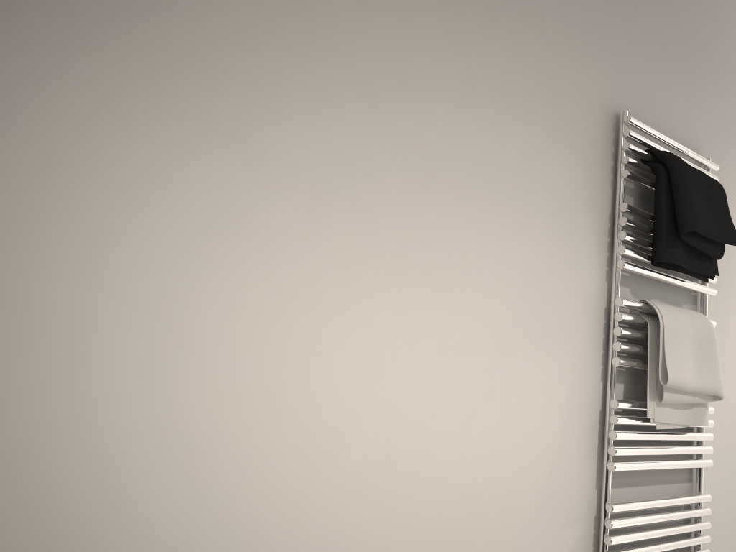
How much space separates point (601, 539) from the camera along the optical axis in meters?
1.43

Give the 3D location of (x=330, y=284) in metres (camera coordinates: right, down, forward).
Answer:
(-0.06, 0.05, 1.04)

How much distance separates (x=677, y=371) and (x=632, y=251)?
0.30 m

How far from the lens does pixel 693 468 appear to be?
165 cm

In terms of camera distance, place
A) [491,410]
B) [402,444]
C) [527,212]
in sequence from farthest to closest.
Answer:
1. [527,212]
2. [491,410]
3. [402,444]

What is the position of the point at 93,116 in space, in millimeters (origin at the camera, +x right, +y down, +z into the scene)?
(-357, -181, 829)

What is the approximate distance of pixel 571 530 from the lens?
1389 mm

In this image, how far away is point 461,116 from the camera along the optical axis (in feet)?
4.11

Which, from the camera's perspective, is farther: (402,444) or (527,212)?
(527,212)

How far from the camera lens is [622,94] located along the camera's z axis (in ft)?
5.31

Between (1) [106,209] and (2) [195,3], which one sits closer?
(1) [106,209]

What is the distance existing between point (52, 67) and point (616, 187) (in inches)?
49.6

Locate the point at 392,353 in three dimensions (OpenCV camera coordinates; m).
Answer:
(0.04, 0.17, 1.11)

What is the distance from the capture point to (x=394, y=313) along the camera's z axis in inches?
44.1

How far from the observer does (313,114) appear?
3.41 ft

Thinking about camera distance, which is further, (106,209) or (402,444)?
(402,444)

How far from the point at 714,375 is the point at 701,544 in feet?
1.53

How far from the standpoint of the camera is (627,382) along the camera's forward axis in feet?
5.10

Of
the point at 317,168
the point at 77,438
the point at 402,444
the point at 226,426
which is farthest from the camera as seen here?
the point at 402,444

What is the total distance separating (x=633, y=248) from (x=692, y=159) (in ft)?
1.39

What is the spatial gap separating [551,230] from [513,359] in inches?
12.1

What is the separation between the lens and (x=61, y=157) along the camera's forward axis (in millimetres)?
803

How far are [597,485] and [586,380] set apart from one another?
0.79 ft
